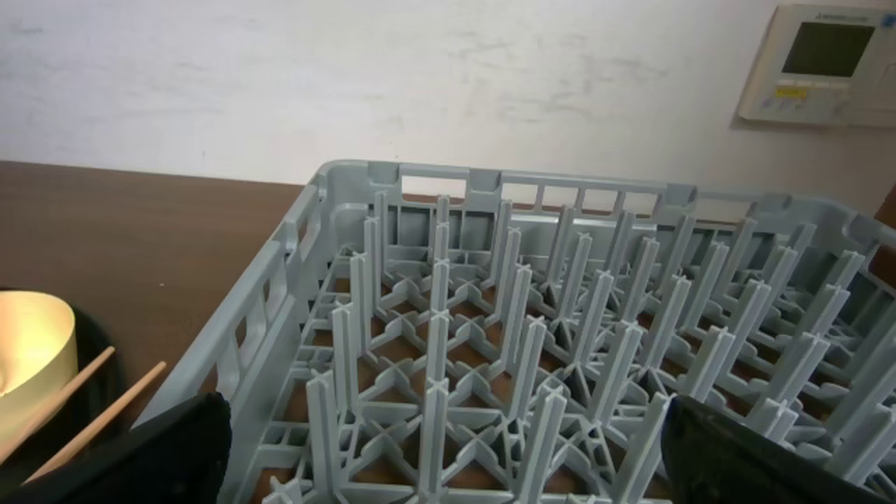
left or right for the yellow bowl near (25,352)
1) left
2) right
1

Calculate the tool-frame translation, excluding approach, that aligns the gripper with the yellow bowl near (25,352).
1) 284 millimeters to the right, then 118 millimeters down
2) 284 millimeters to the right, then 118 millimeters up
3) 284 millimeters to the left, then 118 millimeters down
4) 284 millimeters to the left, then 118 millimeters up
3

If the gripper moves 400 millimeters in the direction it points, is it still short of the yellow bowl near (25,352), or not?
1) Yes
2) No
2

